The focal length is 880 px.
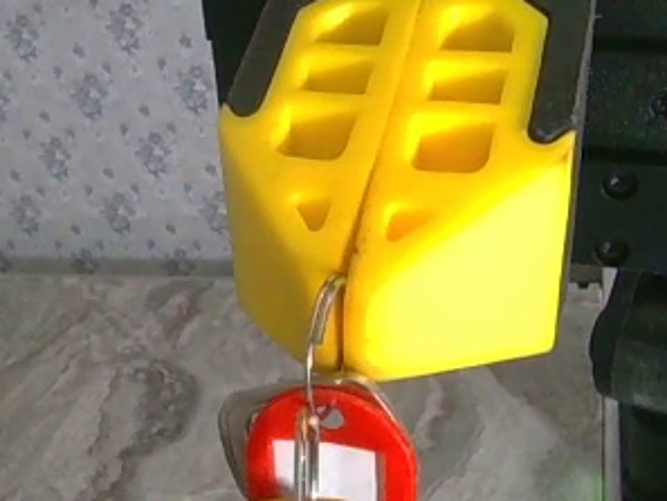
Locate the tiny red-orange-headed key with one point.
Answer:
(329, 454)

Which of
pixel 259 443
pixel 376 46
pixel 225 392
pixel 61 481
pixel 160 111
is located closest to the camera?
pixel 259 443

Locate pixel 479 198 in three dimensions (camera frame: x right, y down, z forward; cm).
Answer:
(1.8, -0.7, 11.1)

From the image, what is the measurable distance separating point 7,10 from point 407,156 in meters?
0.83

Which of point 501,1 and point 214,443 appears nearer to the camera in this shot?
point 501,1

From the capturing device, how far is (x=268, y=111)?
12.5 centimetres

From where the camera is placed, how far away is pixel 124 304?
80.7 cm

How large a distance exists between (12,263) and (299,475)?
0.96 metres

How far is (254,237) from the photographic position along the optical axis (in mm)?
119

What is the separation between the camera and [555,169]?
0.11 m

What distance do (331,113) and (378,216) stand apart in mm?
21

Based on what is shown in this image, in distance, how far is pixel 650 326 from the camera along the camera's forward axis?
434mm

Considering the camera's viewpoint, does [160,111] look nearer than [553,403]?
No

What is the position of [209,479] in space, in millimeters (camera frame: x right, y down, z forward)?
(-82, 151, 584)

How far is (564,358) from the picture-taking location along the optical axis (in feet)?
2.15

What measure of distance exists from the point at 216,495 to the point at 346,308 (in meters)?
0.49

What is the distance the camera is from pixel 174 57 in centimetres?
82.3

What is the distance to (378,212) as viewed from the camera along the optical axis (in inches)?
4.40
